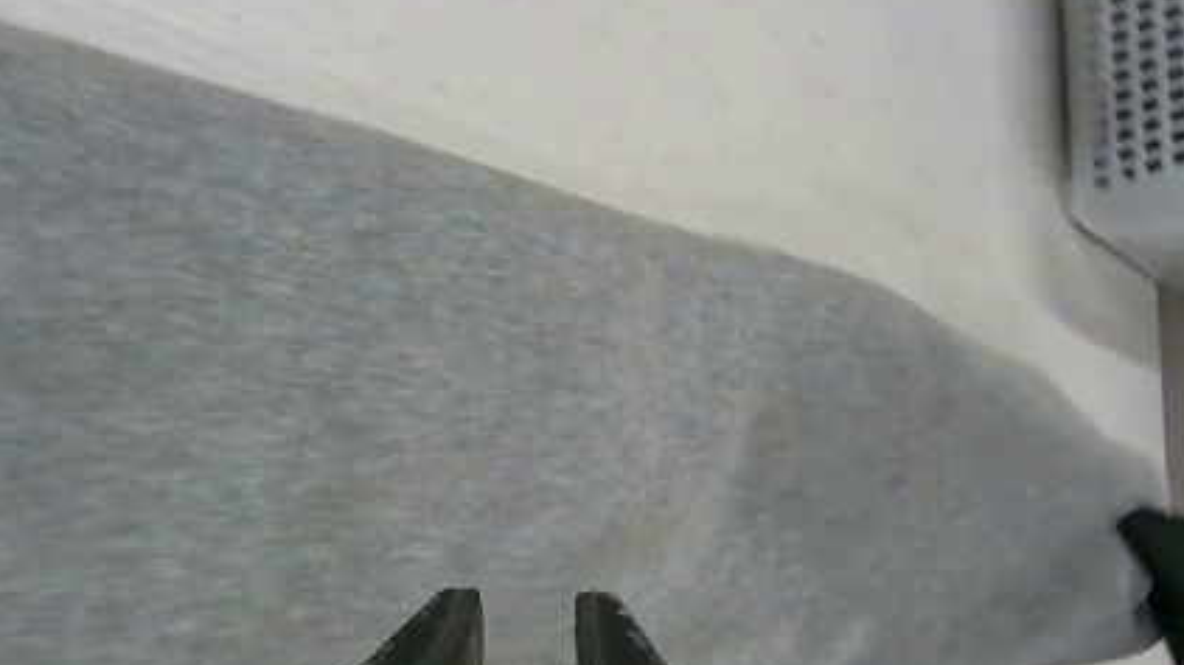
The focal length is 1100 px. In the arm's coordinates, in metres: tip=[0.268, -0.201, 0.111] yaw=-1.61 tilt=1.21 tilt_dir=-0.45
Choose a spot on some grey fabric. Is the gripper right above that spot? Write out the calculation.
Grey fabric: pixel (276, 374)
Spot straight below the gripper: (174, 629)
Offset right in the image ≈ 0.019 m
Offset up in the image ≈ 0.056 m
Image right, in the arm's axes = (cos(yaw), sin(yaw)) = (cos(-1.61), sin(-1.61)) = (-0.039, -0.999)
Image up, in the arm's axes = (-sin(yaw), cos(yaw)) = (0.999, -0.039)
Move = offset right · image right + offset up · image up = 0.019 · (-0.039, -0.999) + 0.056 · (0.999, -0.039) = (0.055, -0.021) m
Goal = tip + move = (0.268, -0.201) + (0.055, -0.021) = (0.323, -0.222) m
Distance to move = √(0.055² + (-0.021)²) = 0.059 m
Lined up (within 0.02 m)? 0.059 ≥ 0.02, so no
